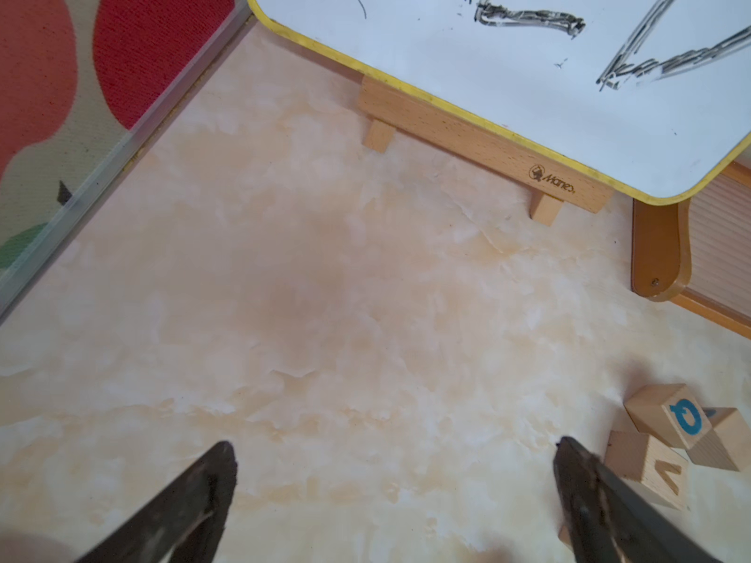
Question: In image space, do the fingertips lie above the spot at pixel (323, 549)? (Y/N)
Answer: Y.

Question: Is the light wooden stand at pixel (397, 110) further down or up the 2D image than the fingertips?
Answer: In the 2D image, the light wooden stand at pixel (397, 110) appears further up.

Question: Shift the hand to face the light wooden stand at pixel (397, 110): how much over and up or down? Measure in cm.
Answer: About 0.5 centimetres to the right and 8.5 centimetres up.

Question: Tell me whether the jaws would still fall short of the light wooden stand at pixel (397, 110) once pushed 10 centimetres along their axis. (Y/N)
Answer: Y

